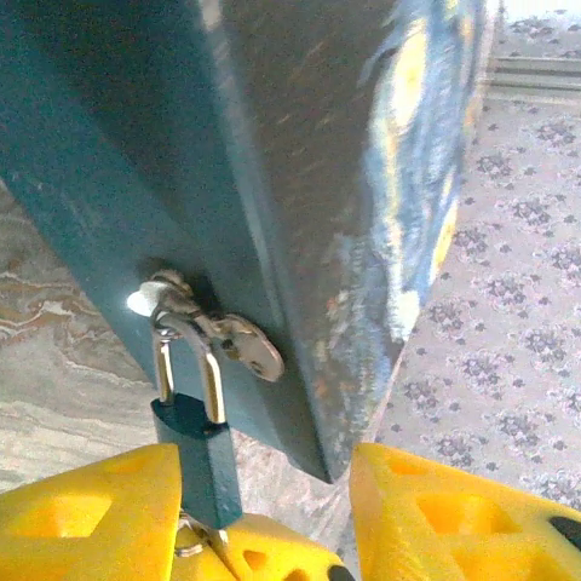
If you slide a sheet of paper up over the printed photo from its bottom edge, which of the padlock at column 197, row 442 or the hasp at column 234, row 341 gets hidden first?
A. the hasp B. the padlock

B.

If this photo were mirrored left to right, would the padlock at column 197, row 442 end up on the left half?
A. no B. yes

A.

